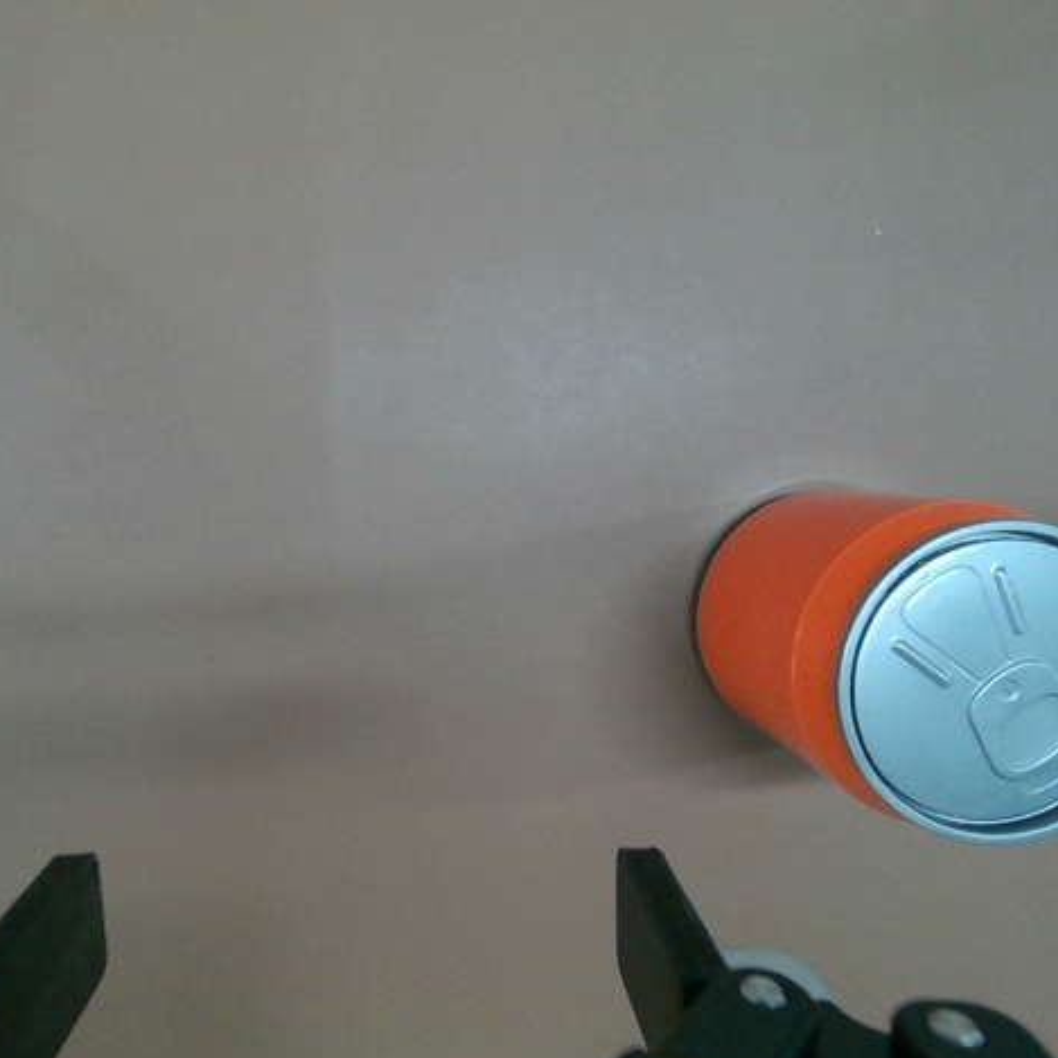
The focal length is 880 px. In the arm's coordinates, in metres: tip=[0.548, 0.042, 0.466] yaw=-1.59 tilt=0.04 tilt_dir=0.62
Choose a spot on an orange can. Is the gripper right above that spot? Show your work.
Orange can: at (937, 648)
Where the gripper would land: (414, 574)
Offset right in the picture ≈ 0.266 m
Offset up in the picture ≈ -0.017 m
Picture right, in the arm's axes = (cos(yaw), sin(yaw)) = (cos(-1.59), sin(-1.59)) = (-0.019, -1.000)
Picture up, in the arm's axes = (-sin(yaw), cos(yaw)) = (1.000, -0.019)
Move = offset right · picture right + offset up · picture up = 0.266 · (-0.019, -1.000) + (-0.017) · (1.000, -0.019) = (-0.022, -0.266) m
New position = tip + move = (0.548, 0.042) + (-0.022, -0.266) = (0.526, -0.224) m
Distance to move = √((-0.022)² + (-0.266)²) = 0.267 m
Lined up (within 0.02 m)? 0.267 ≥ 0.02, so no
